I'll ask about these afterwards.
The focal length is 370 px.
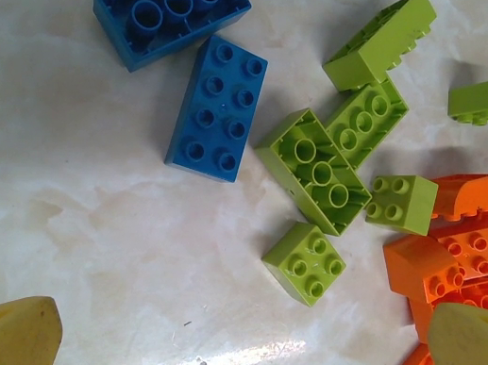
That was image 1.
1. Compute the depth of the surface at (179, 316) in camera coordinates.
187 millimeters
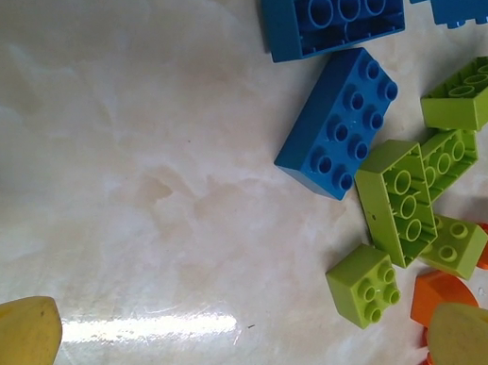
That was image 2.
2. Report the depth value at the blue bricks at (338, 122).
163 millimeters
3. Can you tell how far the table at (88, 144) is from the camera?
131 millimeters
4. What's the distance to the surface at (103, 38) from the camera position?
127 millimeters
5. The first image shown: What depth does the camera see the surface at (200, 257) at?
192 millimeters
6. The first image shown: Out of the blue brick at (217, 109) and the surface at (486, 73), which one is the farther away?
the surface at (486, 73)
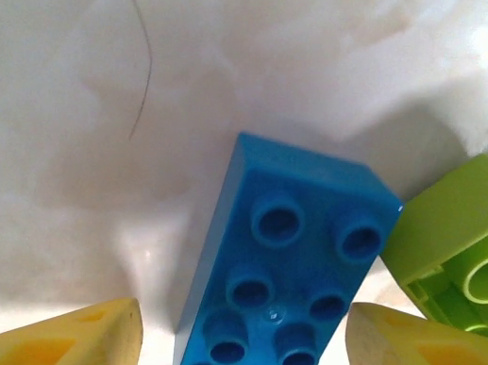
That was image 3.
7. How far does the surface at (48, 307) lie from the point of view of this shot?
98 millimeters
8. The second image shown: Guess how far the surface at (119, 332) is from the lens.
150 millimeters
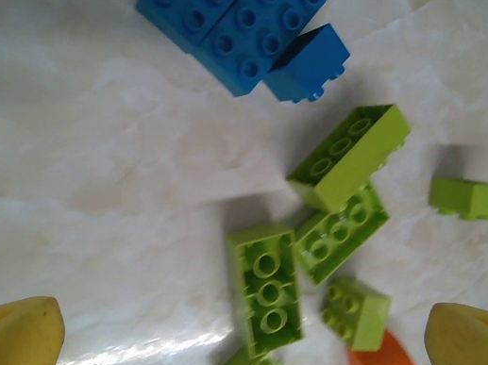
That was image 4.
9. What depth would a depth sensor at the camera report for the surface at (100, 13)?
165 millimeters
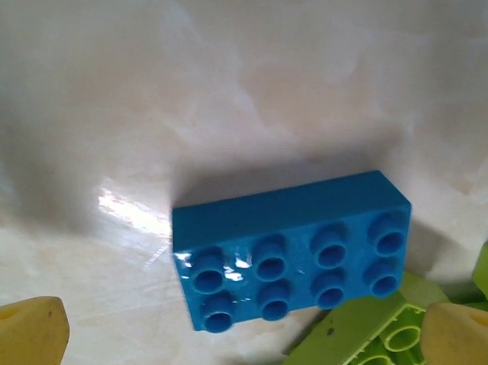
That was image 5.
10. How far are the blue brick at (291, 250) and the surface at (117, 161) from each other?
52 millimeters
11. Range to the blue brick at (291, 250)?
101 millimeters
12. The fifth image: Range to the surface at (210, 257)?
97 millimeters
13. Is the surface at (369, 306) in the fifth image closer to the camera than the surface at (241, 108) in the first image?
yep
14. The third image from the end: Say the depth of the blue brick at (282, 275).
74 millimeters
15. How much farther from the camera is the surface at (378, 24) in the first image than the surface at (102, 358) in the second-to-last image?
35 millimeters
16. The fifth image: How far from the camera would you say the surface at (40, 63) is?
83 millimeters
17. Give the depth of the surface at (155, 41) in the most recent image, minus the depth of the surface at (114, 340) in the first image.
-90 millimeters
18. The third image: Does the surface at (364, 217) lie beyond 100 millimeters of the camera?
nope
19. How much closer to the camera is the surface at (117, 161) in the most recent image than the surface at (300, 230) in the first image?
106 millimeters
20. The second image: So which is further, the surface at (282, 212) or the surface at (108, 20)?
the surface at (282, 212)
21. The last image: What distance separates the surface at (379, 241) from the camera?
104 millimeters
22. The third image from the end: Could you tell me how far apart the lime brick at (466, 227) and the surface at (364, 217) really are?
25 millimeters
